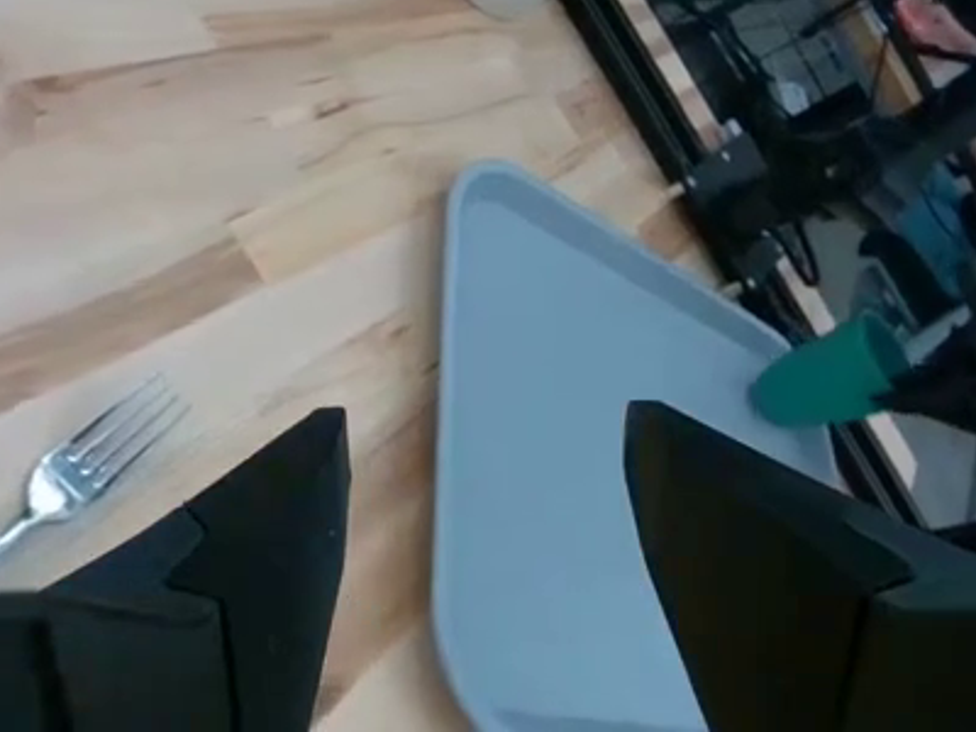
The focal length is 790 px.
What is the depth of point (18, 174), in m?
0.34
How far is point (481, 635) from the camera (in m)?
0.40
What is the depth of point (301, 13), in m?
0.50
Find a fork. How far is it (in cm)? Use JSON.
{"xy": [76, 472], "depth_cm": 30.8}
